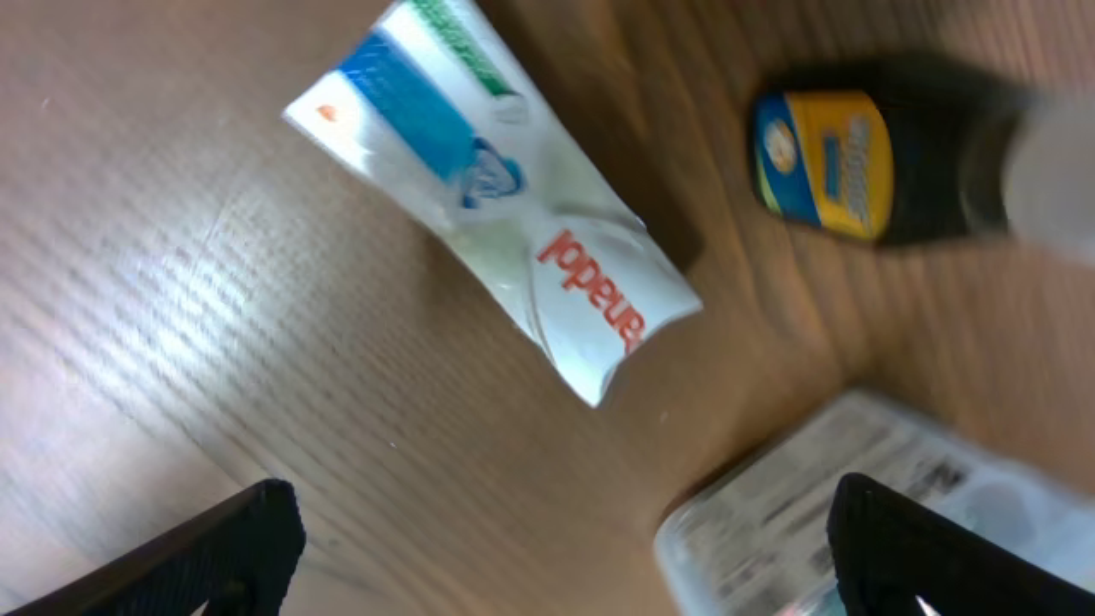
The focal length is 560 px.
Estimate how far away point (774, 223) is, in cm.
20.3
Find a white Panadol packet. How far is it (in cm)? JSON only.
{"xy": [432, 117], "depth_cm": 13.4}
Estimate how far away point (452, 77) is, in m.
0.132
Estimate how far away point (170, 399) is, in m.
0.174
